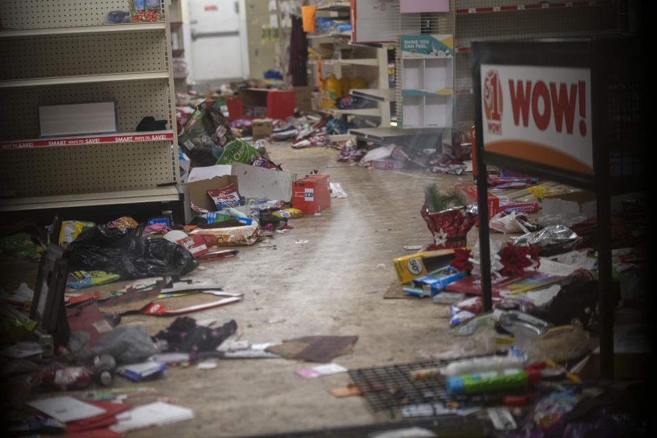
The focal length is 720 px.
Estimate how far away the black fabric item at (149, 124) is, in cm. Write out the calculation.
Opposite edges: (137, 124), (166, 124)
True size ≈ 25.6 cm
Size in pixels = 166 − 137 = 29 px
Depth = focal length × true size / size in pixels = 720 × 25.6 / 29 = 635.6 cm
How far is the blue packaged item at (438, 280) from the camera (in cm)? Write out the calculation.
Opposite edges: (416, 290), (464, 271)
True size ≈ 29.8 cm
Size in pixels = √((464 − 416)² + (290 − 271)²) = 52 px
Depth = focal length × true size / size in pixels = 720 × 29.8 / 52 = 412.6 cm
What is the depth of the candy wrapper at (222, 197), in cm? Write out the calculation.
Opposite edges: (211, 201), (238, 193)
True size ≈ 25.4 cm
Size in pixels = √((238 − 211)² + (201 − 193)²) = 28 px
Depth = focal length × true size / size in pixels = 720 × 25.4 / 28 = 653.1 cm
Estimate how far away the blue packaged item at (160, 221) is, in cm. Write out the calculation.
Opposite edges: (147, 221), (169, 222)
True size ≈ 18.4 cm
Size in pixels = √((169 − 147)² + (222 − 221)²) = 22 px
Depth = focal length × true size / size in pixels = 720 × 18.4 / 22 = 602.2 cm
